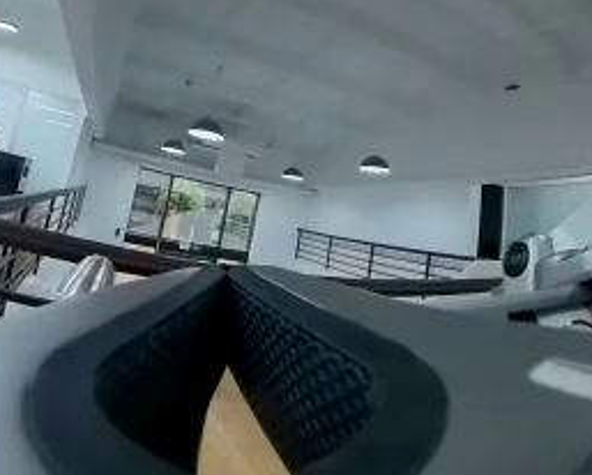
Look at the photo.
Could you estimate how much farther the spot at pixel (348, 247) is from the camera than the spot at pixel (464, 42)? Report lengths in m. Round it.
3.3 metres
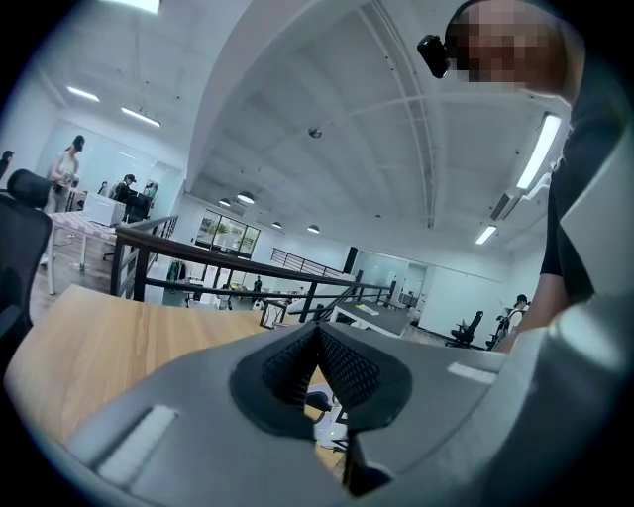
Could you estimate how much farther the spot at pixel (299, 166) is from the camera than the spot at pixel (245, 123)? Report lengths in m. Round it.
1.4 metres
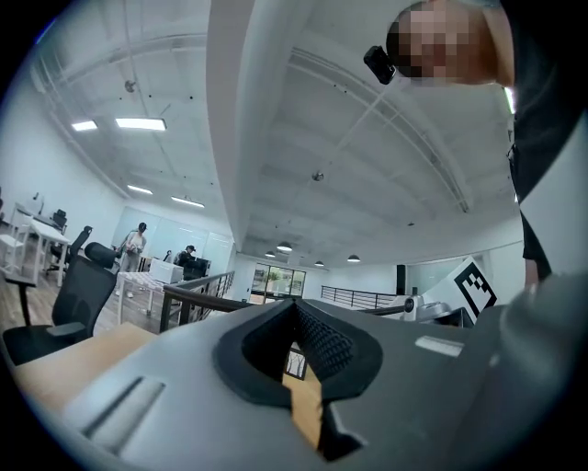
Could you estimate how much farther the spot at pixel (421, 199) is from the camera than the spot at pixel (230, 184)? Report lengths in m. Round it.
1.5 metres
